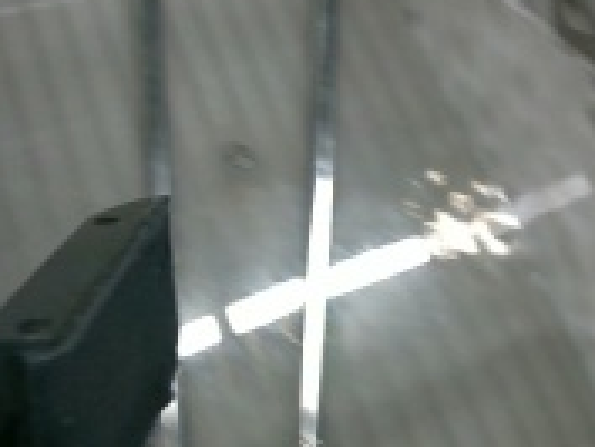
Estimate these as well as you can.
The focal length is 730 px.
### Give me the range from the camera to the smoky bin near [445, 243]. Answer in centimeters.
About 22.0 cm

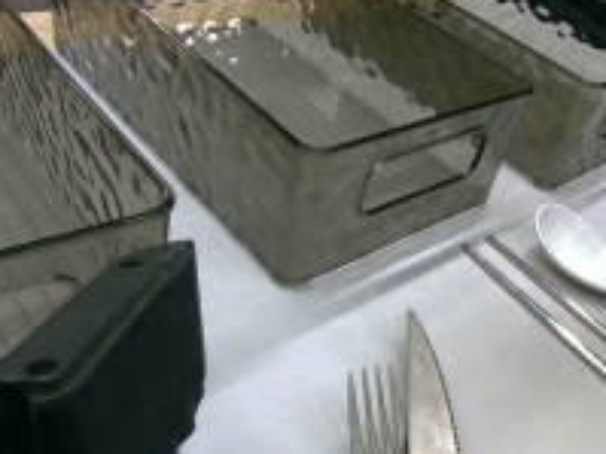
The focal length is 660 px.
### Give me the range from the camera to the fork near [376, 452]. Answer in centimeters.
About 24.0 cm

